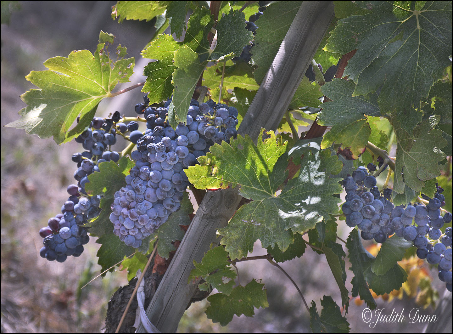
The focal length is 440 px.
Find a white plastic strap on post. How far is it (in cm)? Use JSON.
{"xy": [142, 310], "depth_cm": 51.2}
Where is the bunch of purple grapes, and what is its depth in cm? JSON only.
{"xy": [165, 164], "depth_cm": 45.3}
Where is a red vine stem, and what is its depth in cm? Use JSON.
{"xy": [338, 75], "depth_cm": 47.3}
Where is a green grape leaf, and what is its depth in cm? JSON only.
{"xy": [263, 189], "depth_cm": 45.0}
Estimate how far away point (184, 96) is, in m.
0.42
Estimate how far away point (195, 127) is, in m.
0.46
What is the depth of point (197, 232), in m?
0.47
